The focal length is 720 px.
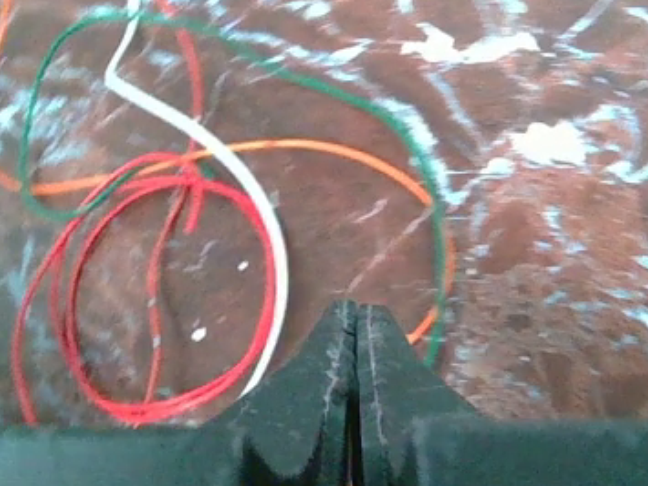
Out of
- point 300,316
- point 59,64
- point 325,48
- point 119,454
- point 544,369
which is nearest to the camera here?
point 119,454

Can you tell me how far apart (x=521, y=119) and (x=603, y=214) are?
0.039 meters

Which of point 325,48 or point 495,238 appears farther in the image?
point 325,48

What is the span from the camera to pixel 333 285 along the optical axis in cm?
21.6

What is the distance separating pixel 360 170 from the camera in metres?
0.226

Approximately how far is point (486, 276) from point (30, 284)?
0.147 metres

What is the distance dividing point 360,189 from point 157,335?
7.7 cm

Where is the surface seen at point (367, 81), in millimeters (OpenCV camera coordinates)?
(15, -54, 237)

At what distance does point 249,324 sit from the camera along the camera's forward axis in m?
0.218

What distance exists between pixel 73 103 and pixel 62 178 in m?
0.030

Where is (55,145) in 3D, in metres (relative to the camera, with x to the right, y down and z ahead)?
(-0.094, -0.034, 0.256)

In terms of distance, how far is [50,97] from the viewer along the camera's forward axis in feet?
0.865

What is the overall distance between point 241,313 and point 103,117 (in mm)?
91

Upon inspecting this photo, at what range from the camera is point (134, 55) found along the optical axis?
262mm

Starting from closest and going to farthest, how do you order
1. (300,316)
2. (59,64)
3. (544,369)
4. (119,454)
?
(119,454) → (544,369) → (300,316) → (59,64)

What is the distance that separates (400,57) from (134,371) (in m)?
0.132

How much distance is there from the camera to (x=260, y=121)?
0.241 meters

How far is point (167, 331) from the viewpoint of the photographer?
22.3cm

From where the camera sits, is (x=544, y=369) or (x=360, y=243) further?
(x=360, y=243)

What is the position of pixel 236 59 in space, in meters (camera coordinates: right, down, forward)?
(-0.030, -0.064, 0.252)

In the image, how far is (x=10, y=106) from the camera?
26.7 cm

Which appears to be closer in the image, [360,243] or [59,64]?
[360,243]

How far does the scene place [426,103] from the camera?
0.753 feet
